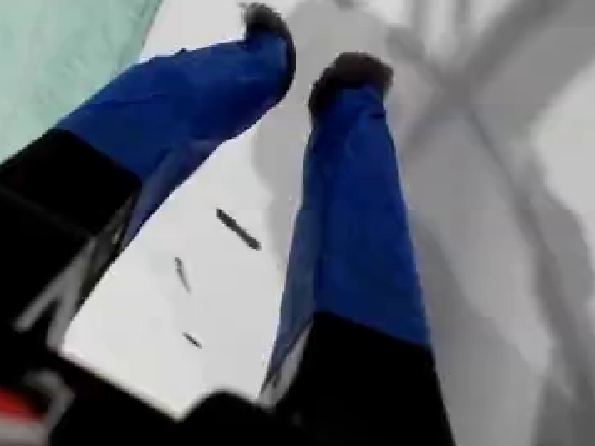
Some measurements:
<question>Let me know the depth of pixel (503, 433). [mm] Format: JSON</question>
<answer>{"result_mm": 195}</answer>
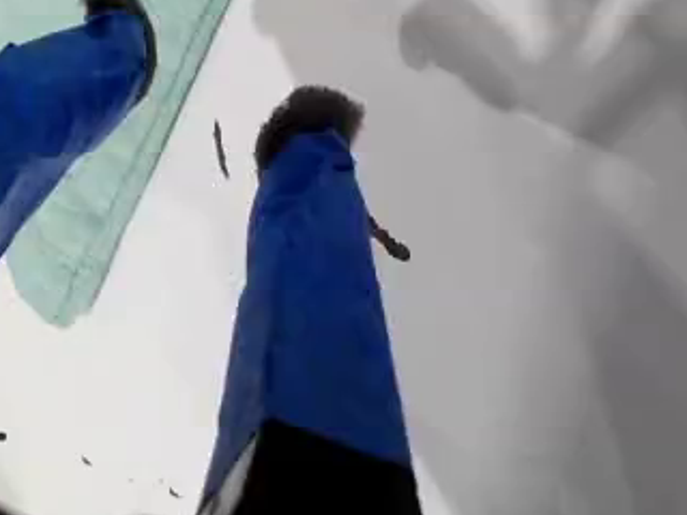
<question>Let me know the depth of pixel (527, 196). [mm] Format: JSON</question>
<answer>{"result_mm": 173}</answer>
